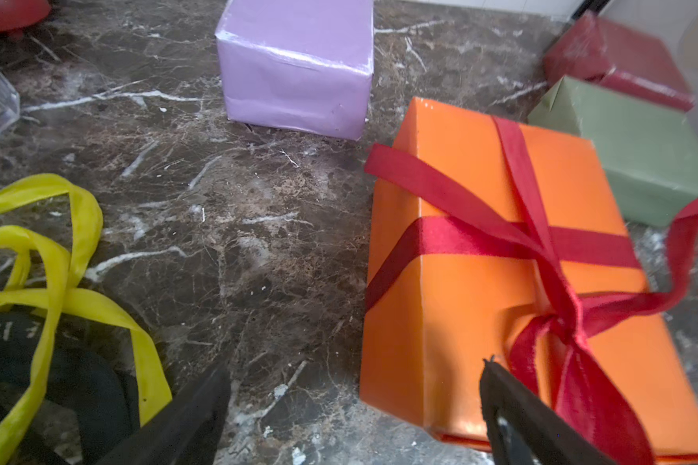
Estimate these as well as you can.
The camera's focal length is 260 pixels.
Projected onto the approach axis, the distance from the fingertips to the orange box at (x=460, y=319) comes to 2.5 centimeters.
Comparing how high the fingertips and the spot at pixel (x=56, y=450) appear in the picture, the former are higher.
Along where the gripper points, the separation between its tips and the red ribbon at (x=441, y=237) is 5.3 centimeters.
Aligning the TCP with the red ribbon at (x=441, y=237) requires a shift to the right.
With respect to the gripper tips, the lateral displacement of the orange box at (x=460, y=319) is 4.7 centimeters right.
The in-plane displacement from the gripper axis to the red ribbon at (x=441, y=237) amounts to 4.4 centimeters right and 2.5 centimeters up.
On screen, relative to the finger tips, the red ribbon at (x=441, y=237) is higher.
